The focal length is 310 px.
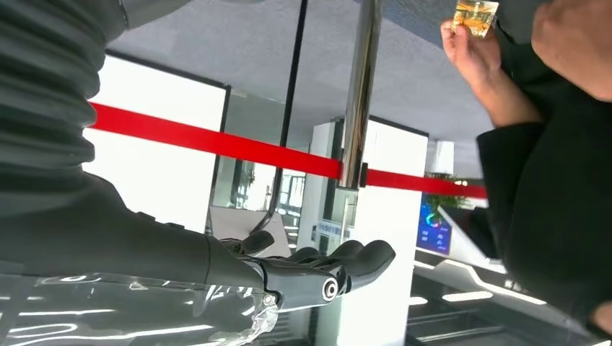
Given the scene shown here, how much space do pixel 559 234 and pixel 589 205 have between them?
0.179 ft

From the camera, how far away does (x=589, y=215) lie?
422 mm

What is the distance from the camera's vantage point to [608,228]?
0.40 meters

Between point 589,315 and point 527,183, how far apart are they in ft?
0.65

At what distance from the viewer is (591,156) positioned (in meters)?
0.44

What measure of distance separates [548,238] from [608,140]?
158 millimetres

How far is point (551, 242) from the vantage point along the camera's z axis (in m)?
0.46

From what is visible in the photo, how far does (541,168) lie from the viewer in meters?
0.49

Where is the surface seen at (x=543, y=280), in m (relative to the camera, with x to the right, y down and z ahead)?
(0.358, 0.156, 0.462)

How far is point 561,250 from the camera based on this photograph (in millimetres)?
443

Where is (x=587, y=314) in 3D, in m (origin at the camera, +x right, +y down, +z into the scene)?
(0.375, 0.183, 0.410)

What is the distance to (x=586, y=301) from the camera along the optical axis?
0.41m

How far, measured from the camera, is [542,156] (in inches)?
19.38
